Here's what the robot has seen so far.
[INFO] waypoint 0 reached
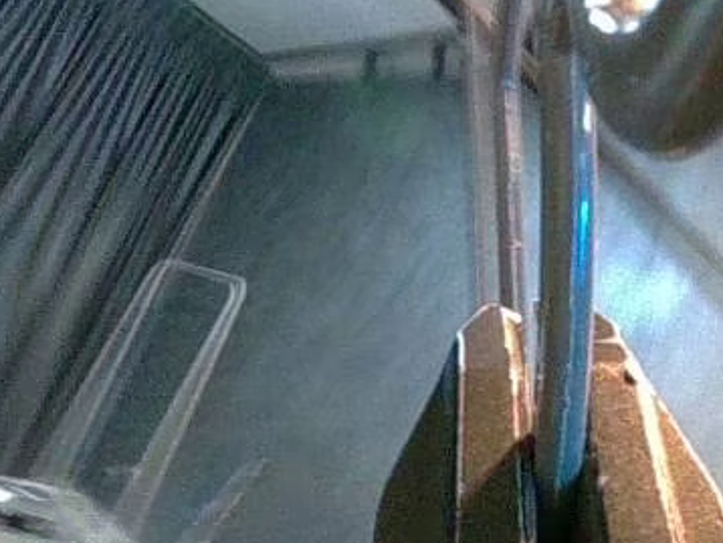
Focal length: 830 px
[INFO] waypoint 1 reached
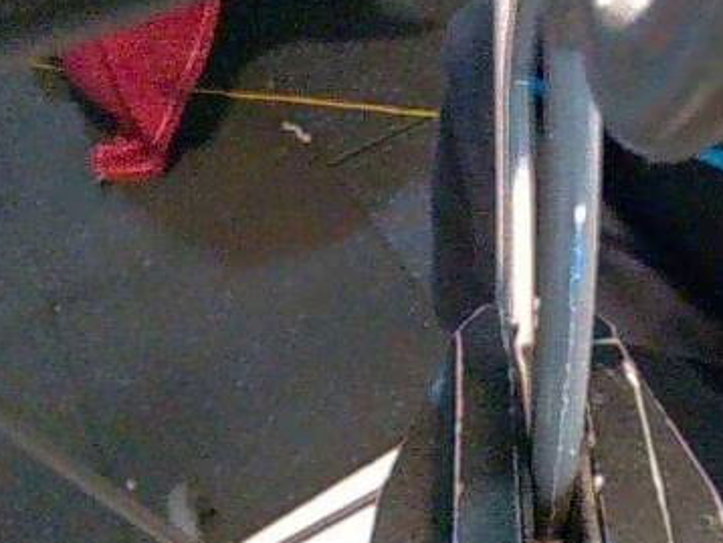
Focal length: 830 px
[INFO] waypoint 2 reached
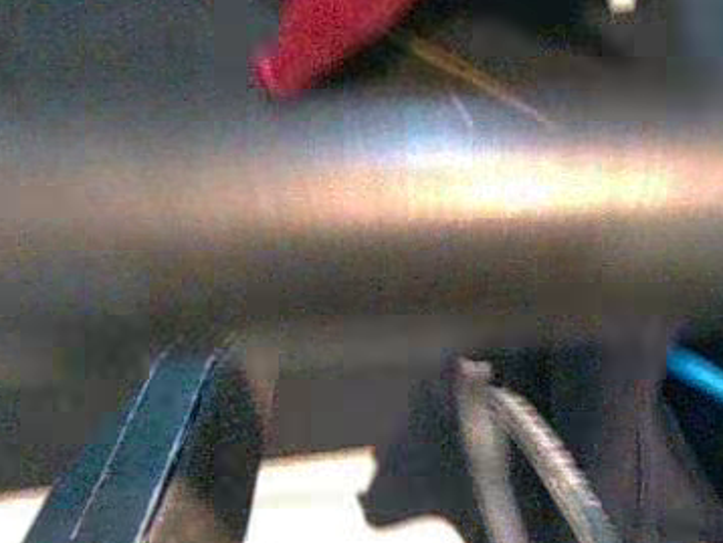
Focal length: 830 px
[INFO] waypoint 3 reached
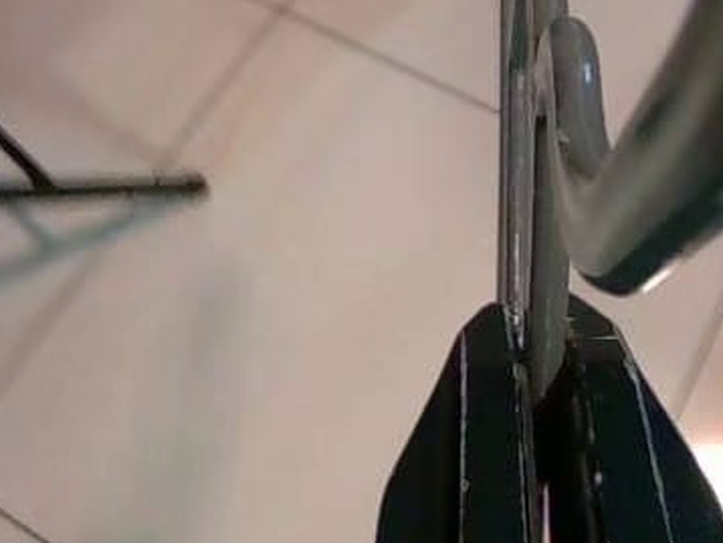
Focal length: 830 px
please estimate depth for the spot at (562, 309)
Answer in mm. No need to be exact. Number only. 86
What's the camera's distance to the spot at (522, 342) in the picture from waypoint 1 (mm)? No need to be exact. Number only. 88
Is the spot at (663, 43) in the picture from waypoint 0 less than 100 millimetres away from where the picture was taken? Yes
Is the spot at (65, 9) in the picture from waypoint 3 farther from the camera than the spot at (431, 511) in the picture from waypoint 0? Yes
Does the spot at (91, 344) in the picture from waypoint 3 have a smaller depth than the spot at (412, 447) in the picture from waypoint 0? No
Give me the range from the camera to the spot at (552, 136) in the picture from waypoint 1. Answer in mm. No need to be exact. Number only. 64
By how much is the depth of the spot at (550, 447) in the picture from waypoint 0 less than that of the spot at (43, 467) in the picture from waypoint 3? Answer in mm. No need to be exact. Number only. 786
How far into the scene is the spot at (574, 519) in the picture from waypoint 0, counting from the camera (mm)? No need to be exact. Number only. 72
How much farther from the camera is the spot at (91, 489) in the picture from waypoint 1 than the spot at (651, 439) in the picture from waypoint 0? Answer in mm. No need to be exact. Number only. 624
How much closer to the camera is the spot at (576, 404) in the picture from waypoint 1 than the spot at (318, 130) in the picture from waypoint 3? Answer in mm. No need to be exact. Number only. 812
